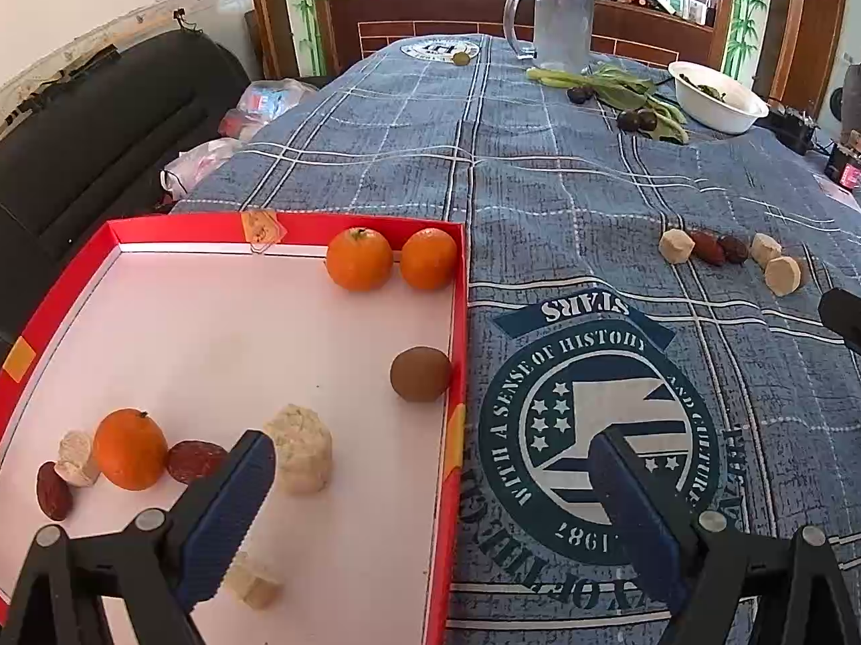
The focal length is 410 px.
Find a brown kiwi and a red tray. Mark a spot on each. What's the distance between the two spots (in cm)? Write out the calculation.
Brown kiwi: at (420, 373), depth ≈ 16.5 cm
Red tray: at (457, 350), depth ≈ 17.2 cm
Difference across the image ≈ 1.8 cm
Depth difference = 17.2 − 16.5 = 0.7 cm
Straight-line distance = √(difference across the image² + depth difference²) = √(1.8² + 0.7²) = 1.9 cm
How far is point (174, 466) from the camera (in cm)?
13.2
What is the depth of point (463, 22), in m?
0.938
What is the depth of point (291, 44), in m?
1.226
